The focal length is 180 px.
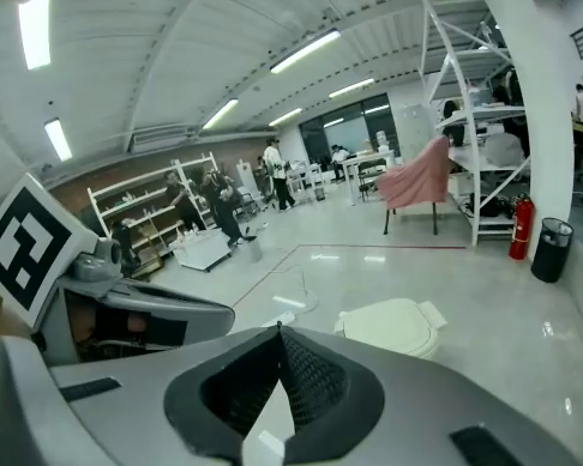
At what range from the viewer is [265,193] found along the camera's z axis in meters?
4.989

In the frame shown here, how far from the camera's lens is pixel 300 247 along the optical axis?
79.68 inches

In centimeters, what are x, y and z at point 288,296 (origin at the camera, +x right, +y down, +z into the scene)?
(-2.0, 47.0, 129.1)

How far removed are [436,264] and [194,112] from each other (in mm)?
4755

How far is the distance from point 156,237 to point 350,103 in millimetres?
6204

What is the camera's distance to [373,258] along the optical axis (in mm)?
1419

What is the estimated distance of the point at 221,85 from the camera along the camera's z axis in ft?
8.966

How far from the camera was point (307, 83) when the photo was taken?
3.650m

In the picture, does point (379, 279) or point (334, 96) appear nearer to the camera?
point (379, 279)

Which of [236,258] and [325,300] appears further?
[236,258]

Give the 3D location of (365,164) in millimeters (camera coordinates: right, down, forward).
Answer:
(1295, -1201, 2981)

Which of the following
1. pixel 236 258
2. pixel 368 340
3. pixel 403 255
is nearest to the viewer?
pixel 368 340

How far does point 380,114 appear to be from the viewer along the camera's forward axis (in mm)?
4636

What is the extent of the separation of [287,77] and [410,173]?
347.0cm

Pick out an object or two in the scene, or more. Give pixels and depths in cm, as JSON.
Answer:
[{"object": "bin", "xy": [392, 327], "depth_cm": 42.9}]

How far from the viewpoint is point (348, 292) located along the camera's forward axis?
1.141 metres

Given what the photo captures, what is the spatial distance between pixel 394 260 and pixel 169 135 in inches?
183.03

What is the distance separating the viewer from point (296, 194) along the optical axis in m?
4.669
